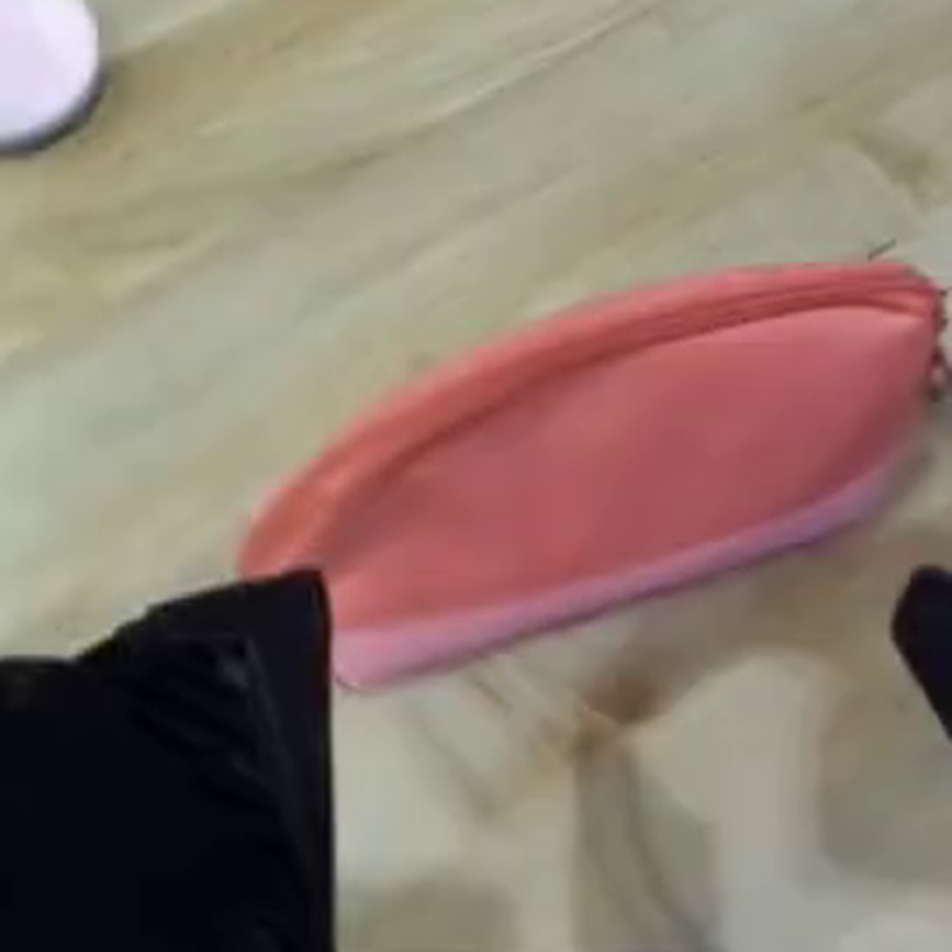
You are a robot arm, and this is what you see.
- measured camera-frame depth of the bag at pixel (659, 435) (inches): 15
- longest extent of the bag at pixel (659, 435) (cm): 22
